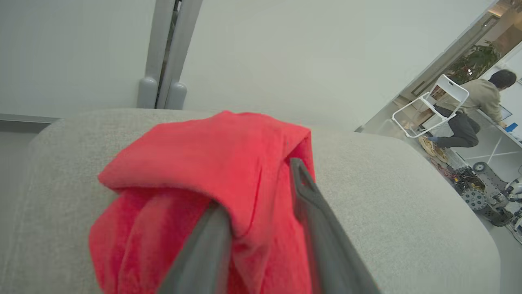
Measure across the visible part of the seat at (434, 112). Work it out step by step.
Actual span ≈ 45.7 cm
Opposite edges: (421, 95), (443, 123)
Span in the image = √((443 - 421)² + (123 - 95)²) = 36 px
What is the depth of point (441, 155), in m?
2.591
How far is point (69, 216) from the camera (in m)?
0.155
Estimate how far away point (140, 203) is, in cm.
13.9
